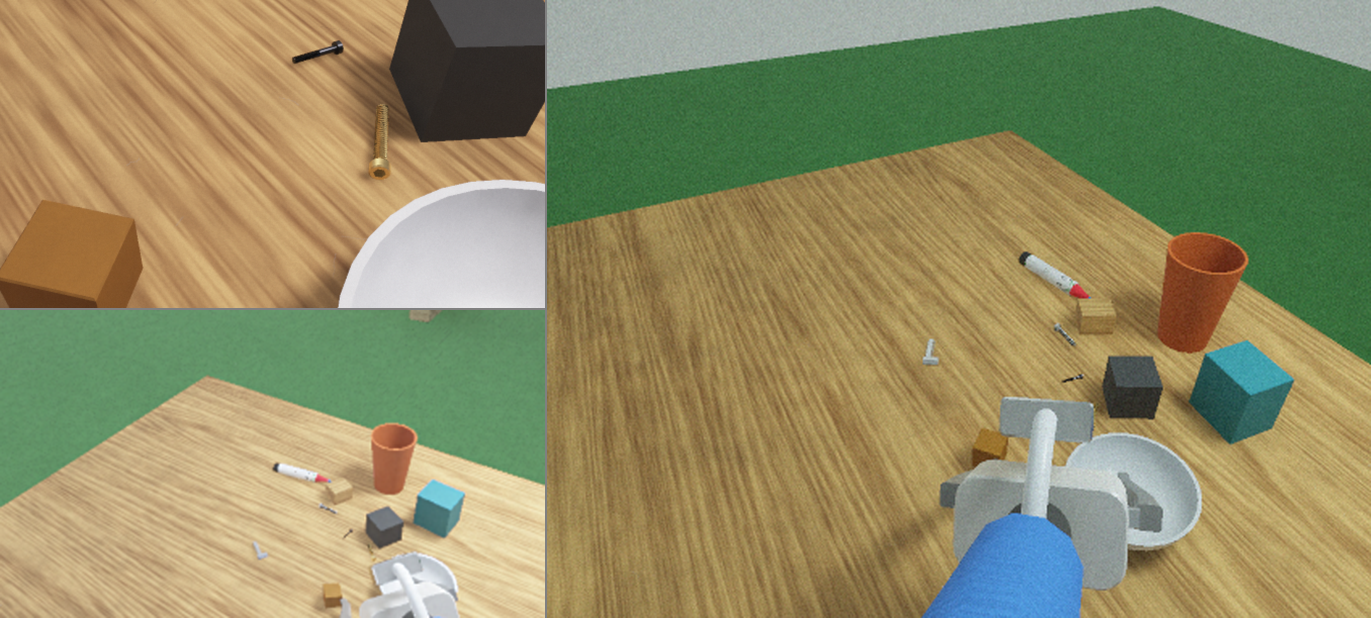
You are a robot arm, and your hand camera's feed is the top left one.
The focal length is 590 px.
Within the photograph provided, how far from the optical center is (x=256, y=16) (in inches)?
10.64

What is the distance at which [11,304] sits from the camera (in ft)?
0.497

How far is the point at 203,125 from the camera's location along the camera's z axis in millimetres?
220

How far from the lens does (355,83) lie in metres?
0.243

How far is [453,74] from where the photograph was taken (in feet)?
0.652

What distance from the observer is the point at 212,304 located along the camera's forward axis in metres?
0.170

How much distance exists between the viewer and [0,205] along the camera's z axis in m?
0.189

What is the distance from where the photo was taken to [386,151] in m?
0.211

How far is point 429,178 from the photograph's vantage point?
210 millimetres
